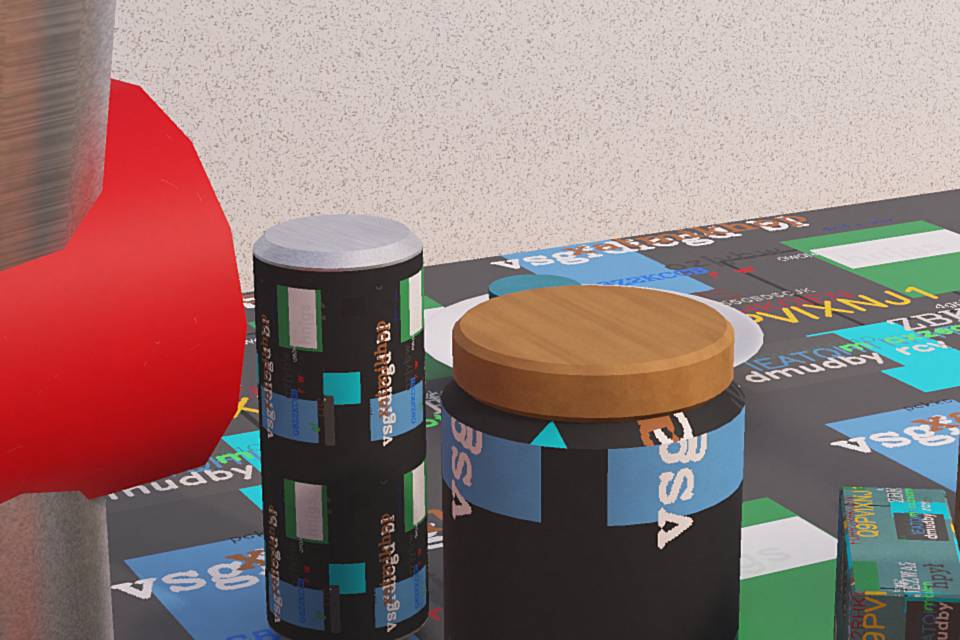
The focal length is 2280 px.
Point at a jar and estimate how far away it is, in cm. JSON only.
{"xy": [592, 468], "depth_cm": 56.1}
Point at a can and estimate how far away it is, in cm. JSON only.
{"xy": [342, 427], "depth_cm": 70.2}
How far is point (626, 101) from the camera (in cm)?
127.8
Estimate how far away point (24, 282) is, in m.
0.495
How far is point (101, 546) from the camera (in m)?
0.549
